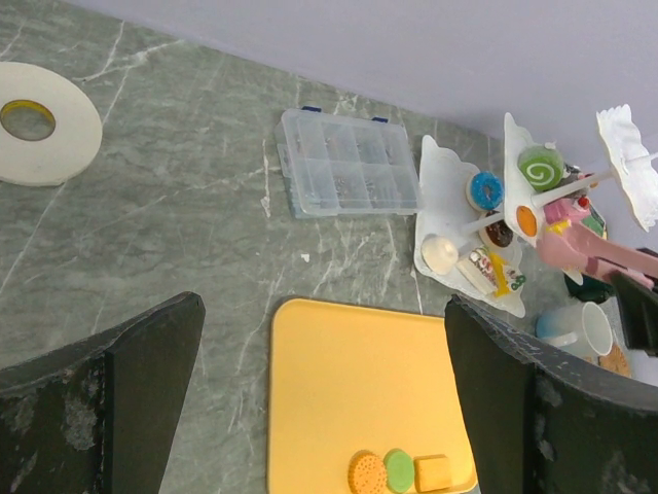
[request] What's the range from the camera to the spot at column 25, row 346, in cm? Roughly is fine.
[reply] 36 centimeters
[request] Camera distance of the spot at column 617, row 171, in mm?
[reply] 506 millimeters
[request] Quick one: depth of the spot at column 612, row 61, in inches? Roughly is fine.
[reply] 27 inches
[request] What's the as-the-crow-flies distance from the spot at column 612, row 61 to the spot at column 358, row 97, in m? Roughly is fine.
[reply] 0.41 meters
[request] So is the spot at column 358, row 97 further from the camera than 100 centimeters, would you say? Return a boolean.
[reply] false
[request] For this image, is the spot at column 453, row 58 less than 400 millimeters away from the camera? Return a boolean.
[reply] false
